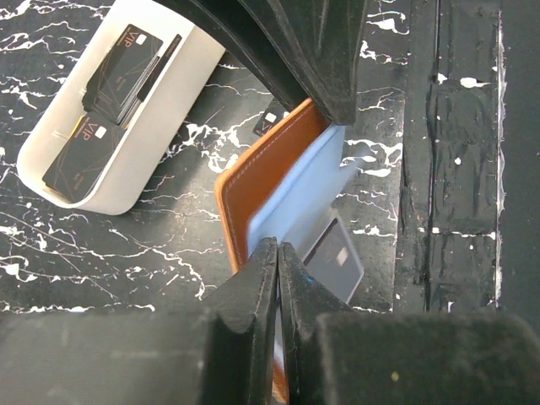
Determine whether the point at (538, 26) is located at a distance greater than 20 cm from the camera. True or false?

true

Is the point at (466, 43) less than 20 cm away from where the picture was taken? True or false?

false

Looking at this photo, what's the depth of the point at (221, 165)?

roughly 42.4 cm

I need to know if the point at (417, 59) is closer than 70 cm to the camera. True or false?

true

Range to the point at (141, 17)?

roughly 41.2 cm

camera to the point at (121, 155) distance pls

roughly 36.8 cm

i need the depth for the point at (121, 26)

roughly 41.0 cm

